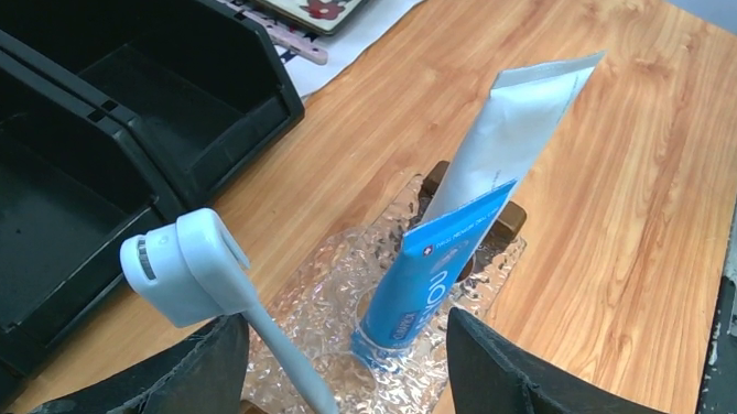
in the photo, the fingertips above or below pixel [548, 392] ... Above
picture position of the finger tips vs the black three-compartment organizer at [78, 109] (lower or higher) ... Lower
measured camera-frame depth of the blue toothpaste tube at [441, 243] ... 15 cm
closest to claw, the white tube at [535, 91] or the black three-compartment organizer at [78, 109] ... The white tube
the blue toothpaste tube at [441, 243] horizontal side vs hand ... Right
